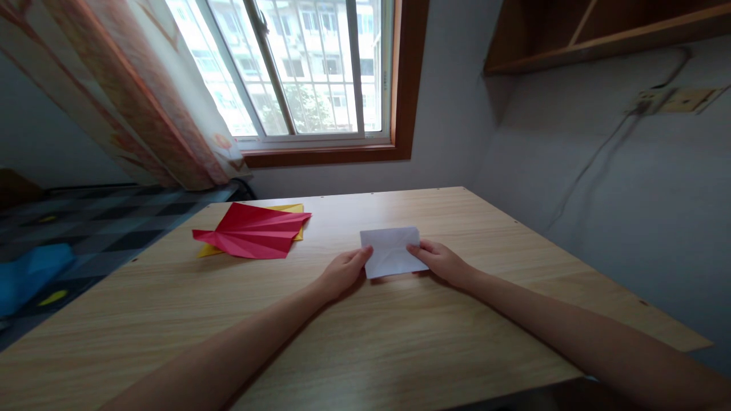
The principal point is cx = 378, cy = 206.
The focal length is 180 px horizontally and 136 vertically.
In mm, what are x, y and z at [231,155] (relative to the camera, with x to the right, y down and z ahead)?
(-723, -335, 897)

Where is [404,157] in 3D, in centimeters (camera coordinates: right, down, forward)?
(16.3, -40.6, 113.2)

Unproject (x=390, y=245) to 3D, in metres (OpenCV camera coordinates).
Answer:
(0.021, 0.092, 0.326)

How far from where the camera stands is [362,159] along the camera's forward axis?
1127mm

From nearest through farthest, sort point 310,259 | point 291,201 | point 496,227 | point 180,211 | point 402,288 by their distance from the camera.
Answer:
point 402,288 → point 310,259 → point 496,227 → point 291,201 → point 180,211

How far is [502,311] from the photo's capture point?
0.266 metres

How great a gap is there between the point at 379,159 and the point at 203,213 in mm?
897

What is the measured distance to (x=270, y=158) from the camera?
0.993m

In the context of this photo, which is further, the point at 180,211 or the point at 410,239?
the point at 180,211

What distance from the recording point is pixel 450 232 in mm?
432

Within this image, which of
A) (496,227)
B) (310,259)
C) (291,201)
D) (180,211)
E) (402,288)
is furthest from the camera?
(180,211)

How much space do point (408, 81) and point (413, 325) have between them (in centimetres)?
116.9

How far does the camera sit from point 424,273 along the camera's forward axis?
33.6 centimetres

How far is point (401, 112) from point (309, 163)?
24.54 inches

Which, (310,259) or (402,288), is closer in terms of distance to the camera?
(402,288)

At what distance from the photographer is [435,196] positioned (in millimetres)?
624

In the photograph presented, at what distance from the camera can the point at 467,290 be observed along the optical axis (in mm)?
286

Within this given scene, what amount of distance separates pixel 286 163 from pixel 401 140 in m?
0.683

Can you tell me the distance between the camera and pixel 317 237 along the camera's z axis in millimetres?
444

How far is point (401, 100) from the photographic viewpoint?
0.904 metres

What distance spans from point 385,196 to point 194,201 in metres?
0.866

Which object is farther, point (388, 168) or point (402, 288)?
point (388, 168)

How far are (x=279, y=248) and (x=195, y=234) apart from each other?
0.165m
